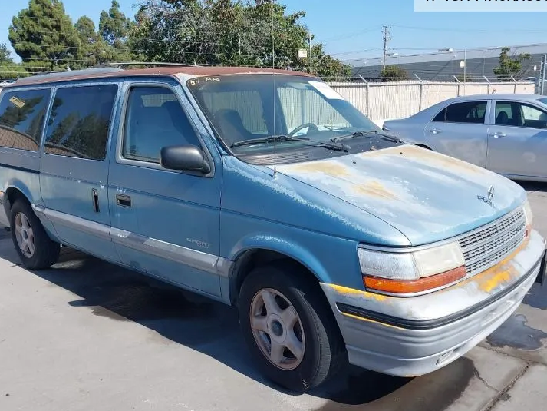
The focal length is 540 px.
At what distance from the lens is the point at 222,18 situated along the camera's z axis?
726 inches

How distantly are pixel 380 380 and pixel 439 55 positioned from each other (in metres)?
49.4

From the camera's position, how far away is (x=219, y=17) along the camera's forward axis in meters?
18.5

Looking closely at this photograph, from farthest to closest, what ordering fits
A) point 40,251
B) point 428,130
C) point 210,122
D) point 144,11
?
1. point 144,11
2. point 428,130
3. point 40,251
4. point 210,122

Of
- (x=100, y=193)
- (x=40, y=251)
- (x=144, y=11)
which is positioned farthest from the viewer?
(x=144, y=11)

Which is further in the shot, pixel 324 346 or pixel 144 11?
pixel 144 11

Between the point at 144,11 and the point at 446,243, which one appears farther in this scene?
the point at 144,11

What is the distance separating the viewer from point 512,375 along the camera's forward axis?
3.49 metres

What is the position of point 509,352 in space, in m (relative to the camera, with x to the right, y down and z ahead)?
(1.66, 1.03, 3.79)

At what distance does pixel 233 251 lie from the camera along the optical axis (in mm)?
3402

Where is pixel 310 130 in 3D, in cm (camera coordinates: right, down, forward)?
(28, -56, 405)

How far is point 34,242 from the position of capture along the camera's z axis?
18.4ft

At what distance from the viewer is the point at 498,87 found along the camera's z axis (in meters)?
27.9

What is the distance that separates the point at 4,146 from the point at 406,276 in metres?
4.90

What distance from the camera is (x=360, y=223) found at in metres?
2.80

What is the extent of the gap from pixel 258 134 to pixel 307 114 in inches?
25.1

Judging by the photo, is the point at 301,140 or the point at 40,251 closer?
the point at 301,140

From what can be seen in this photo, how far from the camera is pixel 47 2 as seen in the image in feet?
144

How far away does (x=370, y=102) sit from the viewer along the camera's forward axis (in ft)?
61.2

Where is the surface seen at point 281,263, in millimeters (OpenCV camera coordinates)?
(46, 349, 3221)

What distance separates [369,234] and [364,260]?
13cm

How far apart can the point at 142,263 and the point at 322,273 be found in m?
1.85

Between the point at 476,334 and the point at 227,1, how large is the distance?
1750 cm
